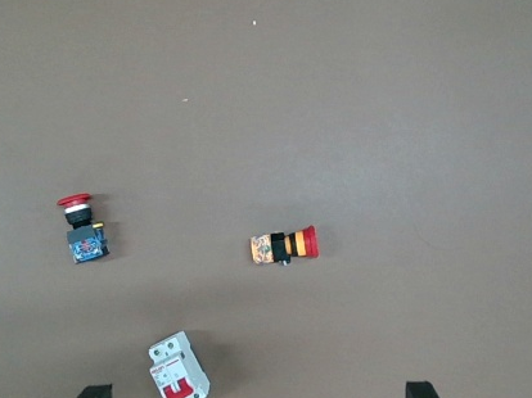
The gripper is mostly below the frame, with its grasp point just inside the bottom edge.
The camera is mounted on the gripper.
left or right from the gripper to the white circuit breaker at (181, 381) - Left.
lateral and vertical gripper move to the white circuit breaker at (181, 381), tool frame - 10.5 cm to the left, 16.7 cm down.
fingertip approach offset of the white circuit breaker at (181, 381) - 35.5 cm.
